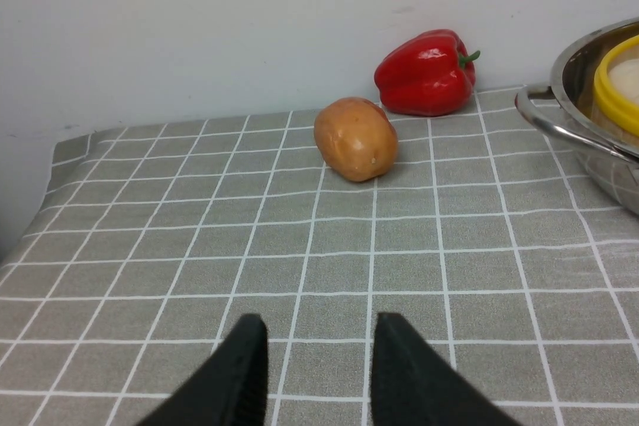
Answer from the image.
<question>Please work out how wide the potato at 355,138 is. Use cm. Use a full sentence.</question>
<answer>The potato at 355,138 is approximately 6.0 cm in width.</answer>
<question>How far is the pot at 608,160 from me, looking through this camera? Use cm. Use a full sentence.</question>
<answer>The scene depth at the pot at 608,160 is 32.8 cm.</answer>
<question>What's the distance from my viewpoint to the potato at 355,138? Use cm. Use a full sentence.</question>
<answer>Along the camera's viewing axis, the potato at 355,138 is 41.0 cm out.</answer>
